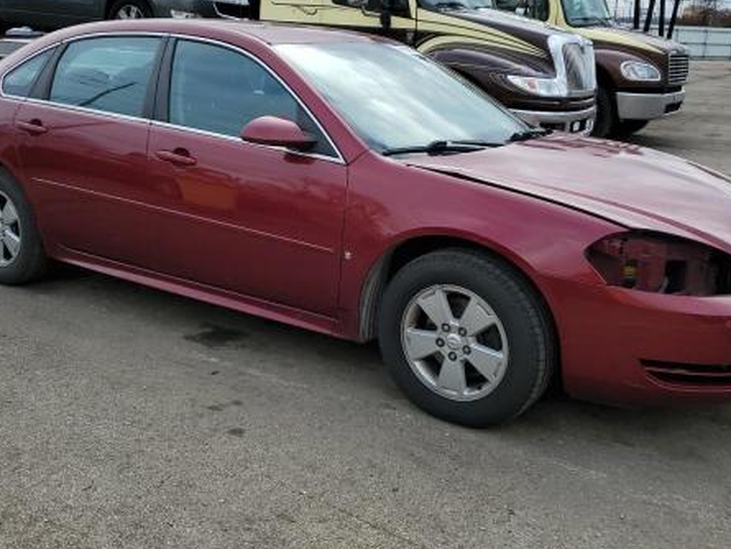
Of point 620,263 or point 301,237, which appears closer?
point 620,263

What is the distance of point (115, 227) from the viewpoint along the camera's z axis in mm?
4677

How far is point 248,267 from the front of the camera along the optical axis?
13.8ft

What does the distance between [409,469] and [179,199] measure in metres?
1.79

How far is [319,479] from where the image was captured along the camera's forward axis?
3.29m

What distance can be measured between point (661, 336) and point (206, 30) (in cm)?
266

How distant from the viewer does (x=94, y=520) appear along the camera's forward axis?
299 centimetres

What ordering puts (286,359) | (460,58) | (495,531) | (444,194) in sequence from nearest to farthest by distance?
(495,531)
(444,194)
(286,359)
(460,58)

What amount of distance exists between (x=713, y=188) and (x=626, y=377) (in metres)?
1.13

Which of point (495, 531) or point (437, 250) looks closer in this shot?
point (495, 531)

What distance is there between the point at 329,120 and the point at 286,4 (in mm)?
6070

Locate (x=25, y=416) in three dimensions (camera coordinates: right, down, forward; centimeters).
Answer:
(-136, 57, 369)

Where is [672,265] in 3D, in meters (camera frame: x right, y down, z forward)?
(1.12, -0.03, 3.37)

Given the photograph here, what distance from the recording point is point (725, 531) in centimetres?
306

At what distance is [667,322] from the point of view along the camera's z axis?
3295 millimetres

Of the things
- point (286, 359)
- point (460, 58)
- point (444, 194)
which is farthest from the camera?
point (460, 58)

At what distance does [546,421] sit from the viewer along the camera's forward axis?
12.5 feet

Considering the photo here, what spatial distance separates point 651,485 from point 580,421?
1.77 feet

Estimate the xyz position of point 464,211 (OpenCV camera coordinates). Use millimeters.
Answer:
(386, -248, 3590)

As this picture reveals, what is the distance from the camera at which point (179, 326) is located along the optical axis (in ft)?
15.6

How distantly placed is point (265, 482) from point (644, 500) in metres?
1.32

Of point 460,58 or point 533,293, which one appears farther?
point 460,58

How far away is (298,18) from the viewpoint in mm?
9604
